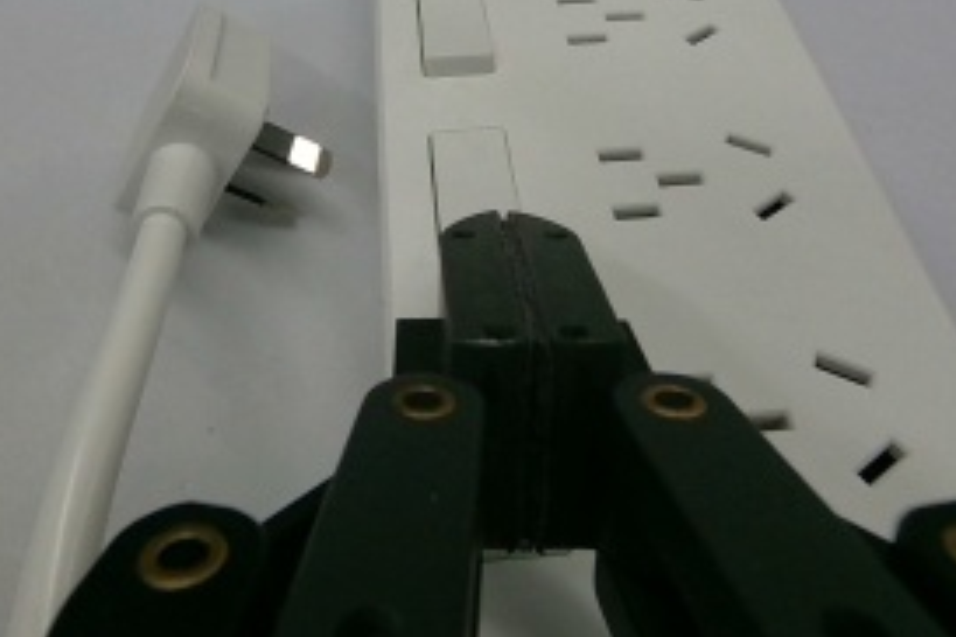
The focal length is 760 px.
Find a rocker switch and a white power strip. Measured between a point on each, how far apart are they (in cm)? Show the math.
Rocker switch: pixel (478, 176), depth ~ 13.0 cm
White power strip: pixel (674, 141), depth ~ 13.4 cm
Offset across the image ~ 3.5 cm
Depth offset = 13.4 - 13.0 = 0.4 cm
Straight-line distance = sqrt(offset across the image**2 + depth offset**2) = sqrt(3.5**2 + 0.4**2) = 3.5 cm
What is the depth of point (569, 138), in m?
0.135
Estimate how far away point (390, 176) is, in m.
0.132
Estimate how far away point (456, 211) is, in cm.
12.5
